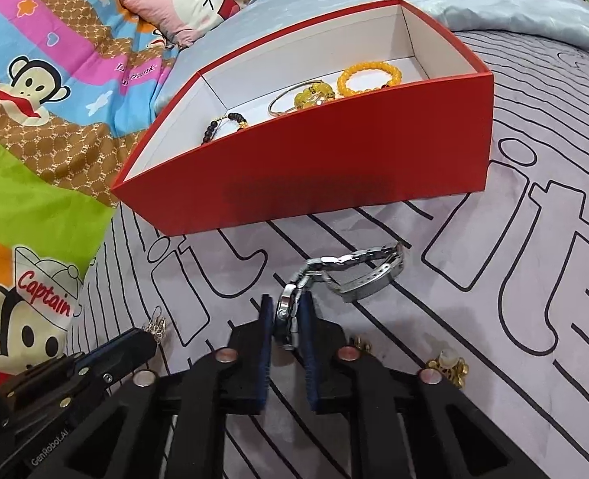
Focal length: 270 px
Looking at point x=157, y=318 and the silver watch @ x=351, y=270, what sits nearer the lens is the silver watch @ x=351, y=270.
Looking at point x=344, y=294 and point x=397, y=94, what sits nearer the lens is point x=397, y=94.
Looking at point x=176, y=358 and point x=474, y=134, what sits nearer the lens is point x=474, y=134.
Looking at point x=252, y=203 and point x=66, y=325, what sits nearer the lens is point x=252, y=203.
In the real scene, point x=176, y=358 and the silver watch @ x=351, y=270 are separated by 12 cm, point to point.
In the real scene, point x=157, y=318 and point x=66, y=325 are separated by 21 cm, point to point.
